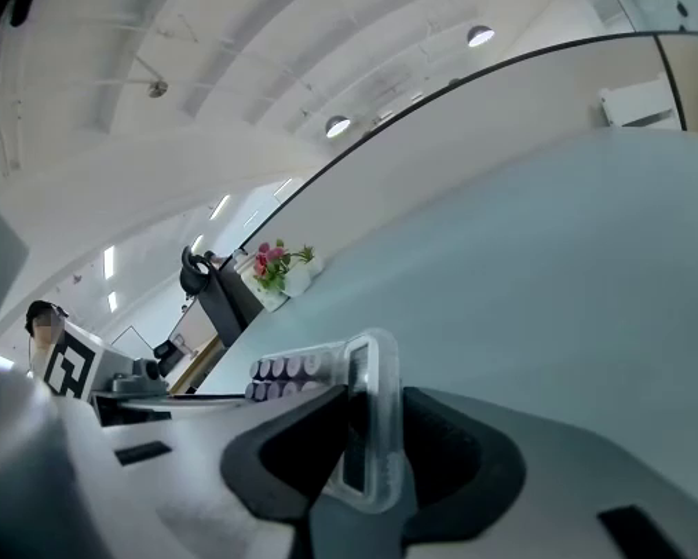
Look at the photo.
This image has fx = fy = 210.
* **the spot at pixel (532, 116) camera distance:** 32.3 cm
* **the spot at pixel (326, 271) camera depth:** 56.7 cm
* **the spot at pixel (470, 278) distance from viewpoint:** 19.4 cm
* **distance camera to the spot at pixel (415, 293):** 23.8 cm
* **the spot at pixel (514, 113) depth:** 34.0 cm
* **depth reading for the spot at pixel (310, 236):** 70.8 cm
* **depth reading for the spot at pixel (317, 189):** 61.7 cm
